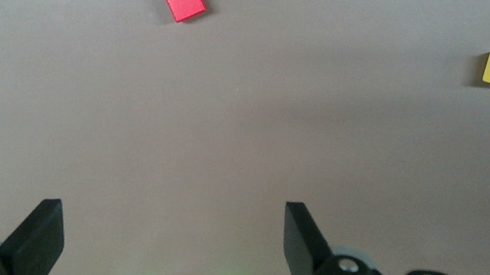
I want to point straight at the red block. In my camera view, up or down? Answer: Up
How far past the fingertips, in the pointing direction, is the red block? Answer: 41.7 cm
